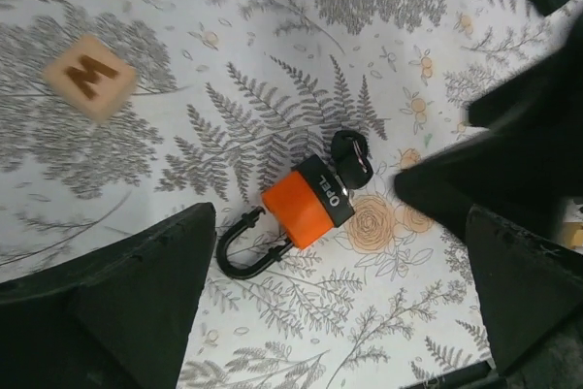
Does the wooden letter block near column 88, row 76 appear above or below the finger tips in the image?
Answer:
In the image, the wooden letter block near column 88, row 76 is above the finger tips.
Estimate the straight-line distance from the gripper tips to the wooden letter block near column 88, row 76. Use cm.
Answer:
14.7 cm in a straight line.
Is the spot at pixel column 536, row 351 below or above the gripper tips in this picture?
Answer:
In the picture, the spot at pixel column 536, row 351 is below the gripper tips.
